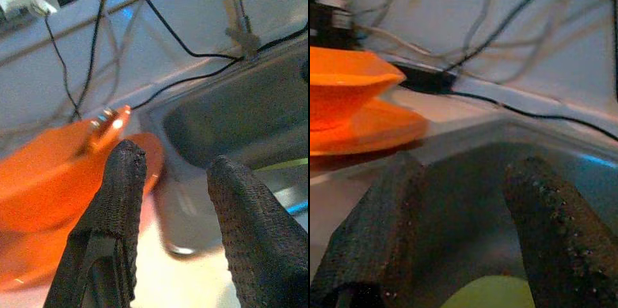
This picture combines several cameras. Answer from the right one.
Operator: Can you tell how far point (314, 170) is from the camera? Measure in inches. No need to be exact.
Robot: Somewhere near 9in.
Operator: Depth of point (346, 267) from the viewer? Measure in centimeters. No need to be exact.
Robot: It's 6cm away.
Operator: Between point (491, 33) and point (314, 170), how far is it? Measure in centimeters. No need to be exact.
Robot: Around 40cm, point to point.
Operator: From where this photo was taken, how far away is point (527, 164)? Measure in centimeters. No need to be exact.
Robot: Around 10cm.
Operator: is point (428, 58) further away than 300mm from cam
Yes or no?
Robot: yes
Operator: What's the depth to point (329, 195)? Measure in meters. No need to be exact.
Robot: Approximately 0.20m.
